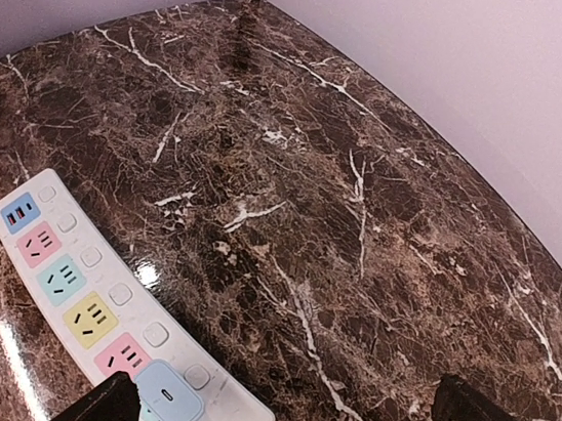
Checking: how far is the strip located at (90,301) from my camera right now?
22.9 centimeters
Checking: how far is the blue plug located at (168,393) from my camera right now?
17.1 centimeters
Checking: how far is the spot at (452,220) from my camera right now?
39.2 centimeters
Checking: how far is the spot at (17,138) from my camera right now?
33.3 centimeters
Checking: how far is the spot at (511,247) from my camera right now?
39.0 centimeters
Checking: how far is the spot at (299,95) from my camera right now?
46.6 centimeters
